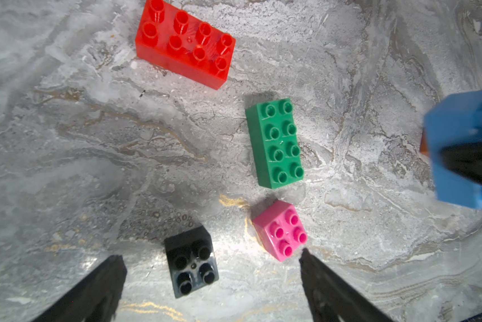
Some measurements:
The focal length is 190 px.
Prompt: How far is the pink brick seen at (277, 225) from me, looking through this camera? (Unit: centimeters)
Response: 14.5 cm from the camera.

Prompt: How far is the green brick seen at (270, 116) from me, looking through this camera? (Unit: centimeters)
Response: 14.2 cm from the camera.

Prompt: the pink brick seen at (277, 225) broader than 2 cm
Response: Yes

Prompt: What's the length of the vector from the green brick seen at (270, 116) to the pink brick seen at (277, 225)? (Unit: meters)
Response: Roughly 0.078 m.

